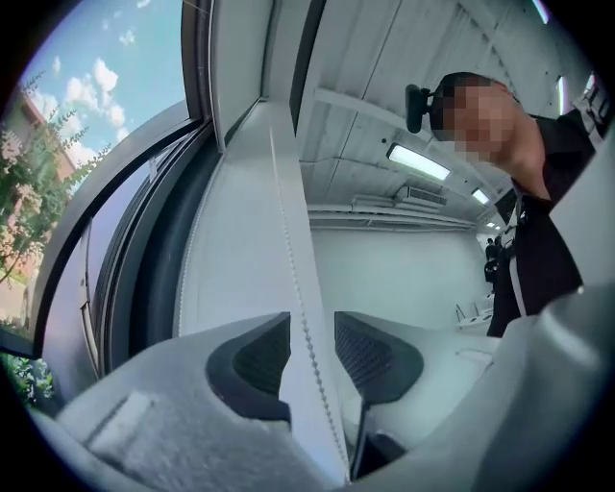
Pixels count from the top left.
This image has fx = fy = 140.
Check whether the distance from the camera to the strip light at (417, 163) is below 300 cm. (Y/N)
Y.

Check whether the distance from the camera to the surface at (297, 356) is below 9 cm. (Y/N)
N.

Check whether the distance from the camera to the surface at (318, 216) is below 140 cm. (Y/N)
N.

Check whether the distance from the camera to the surface at (304, 364) is below 8 cm. (Y/N)
N.

Check whether the distance from the camera to the surface at (182, 262) is below 32 cm. (Y/N)
Y.

Check whether the distance from the camera to the surface at (307, 195) is below 300 cm. (Y/N)
Y.

Answer this for the image: the surface at (195, 227) closer to the camera than the surface at (354, 219)? (Y/N)
Y.

